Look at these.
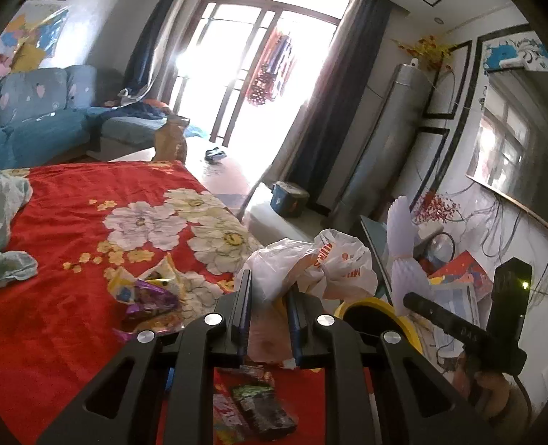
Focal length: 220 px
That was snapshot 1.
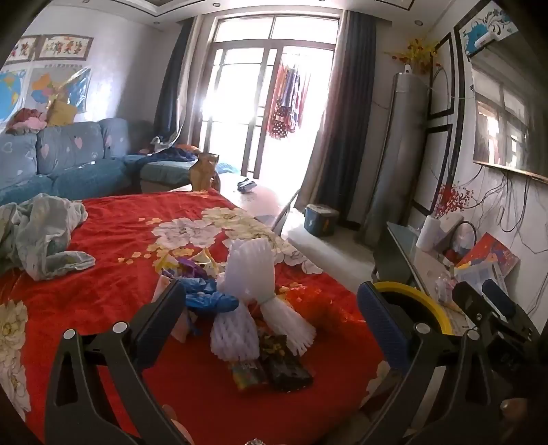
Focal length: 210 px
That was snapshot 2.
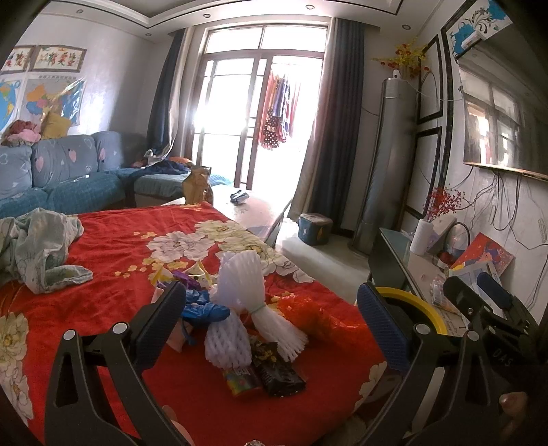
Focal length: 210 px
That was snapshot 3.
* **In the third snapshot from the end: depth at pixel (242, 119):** 2.56 m
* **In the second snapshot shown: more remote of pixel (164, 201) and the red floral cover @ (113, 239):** pixel (164, 201)
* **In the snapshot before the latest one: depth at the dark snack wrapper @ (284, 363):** 0.20 m
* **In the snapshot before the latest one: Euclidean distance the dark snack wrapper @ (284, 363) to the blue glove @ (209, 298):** 0.11 m
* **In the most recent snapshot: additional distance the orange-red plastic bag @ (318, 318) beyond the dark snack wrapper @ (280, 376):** 0.07 m
